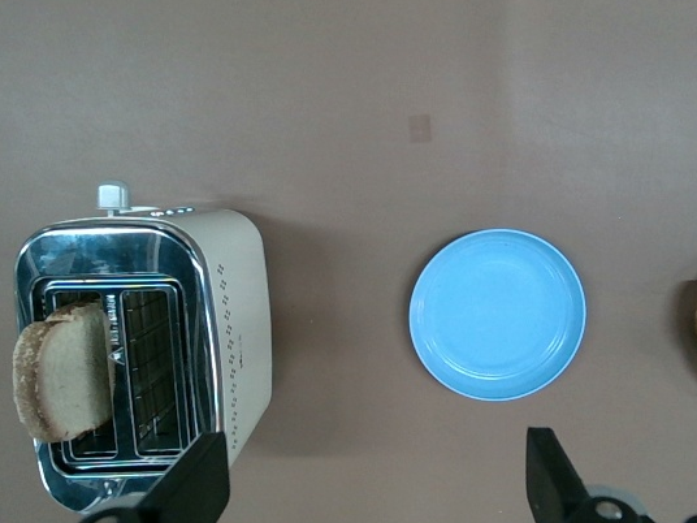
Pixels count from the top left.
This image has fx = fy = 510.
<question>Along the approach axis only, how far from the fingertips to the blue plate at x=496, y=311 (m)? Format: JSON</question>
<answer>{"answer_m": 0.412}</answer>
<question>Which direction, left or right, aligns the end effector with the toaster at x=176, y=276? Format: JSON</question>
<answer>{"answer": "left"}</answer>
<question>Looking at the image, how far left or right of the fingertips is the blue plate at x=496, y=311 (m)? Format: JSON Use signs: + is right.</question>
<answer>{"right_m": 0.105}</answer>
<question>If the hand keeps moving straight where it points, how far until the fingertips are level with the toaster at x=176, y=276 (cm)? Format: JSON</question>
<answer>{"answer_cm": 22.5}</answer>
